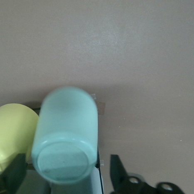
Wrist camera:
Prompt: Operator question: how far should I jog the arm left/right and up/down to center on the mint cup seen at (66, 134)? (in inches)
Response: It needs 0.0 in left and 1.4 in up.

